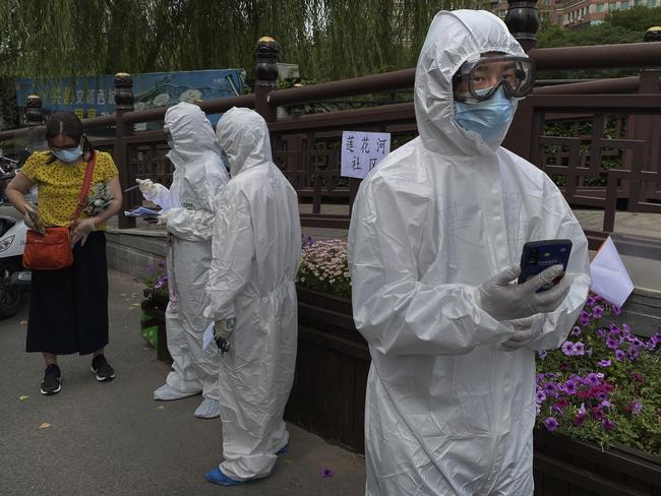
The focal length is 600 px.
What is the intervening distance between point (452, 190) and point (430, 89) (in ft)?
0.91

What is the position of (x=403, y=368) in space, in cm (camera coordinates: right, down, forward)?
(20, 33, 167)

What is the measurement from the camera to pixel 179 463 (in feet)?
10.6

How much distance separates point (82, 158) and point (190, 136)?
0.75m

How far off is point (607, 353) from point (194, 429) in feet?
7.62

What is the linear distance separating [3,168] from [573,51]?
774 cm

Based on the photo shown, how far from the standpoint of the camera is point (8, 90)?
14242 mm

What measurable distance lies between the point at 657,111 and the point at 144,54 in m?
9.20

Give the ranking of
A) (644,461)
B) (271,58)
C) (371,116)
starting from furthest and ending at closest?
(271,58)
(371,116)
(644,461)

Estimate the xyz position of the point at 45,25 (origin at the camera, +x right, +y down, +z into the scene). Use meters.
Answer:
(-4.15, -3.23, 8.78)

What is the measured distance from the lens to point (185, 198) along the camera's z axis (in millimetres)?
3807

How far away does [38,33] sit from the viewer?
29.5ft

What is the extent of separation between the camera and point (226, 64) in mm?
10383

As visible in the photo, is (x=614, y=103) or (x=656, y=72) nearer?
(x=614, y=103)

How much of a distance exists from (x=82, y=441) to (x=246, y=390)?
47.1 inches

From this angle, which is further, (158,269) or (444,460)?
(158,269)

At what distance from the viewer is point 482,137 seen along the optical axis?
1.65m

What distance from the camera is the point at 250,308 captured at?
2.90 m

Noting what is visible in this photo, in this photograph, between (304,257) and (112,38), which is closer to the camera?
(304,257)

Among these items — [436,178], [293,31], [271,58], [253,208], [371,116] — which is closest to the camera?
[436,178]

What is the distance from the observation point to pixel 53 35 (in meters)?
8.89

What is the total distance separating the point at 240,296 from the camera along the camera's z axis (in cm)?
289

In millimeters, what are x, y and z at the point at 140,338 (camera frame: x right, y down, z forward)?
(-1636, 785, 5211)
